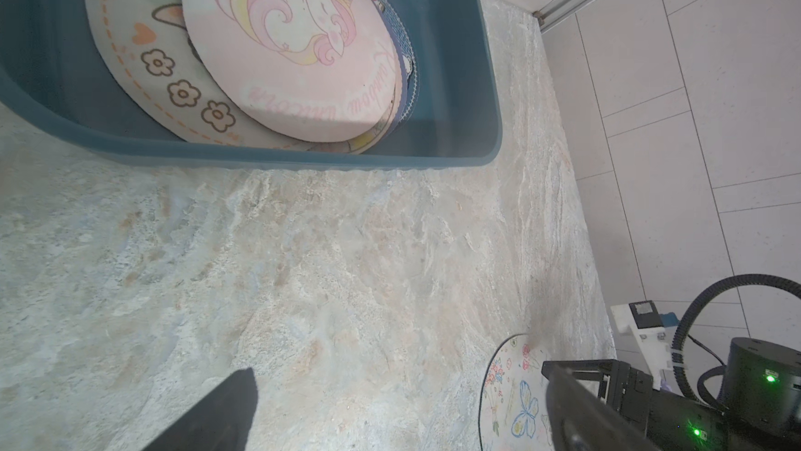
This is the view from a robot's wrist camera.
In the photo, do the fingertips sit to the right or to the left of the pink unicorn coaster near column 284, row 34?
Right.
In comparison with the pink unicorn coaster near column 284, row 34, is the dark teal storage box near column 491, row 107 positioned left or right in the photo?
Right.
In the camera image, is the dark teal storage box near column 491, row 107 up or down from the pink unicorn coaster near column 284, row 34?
Down.
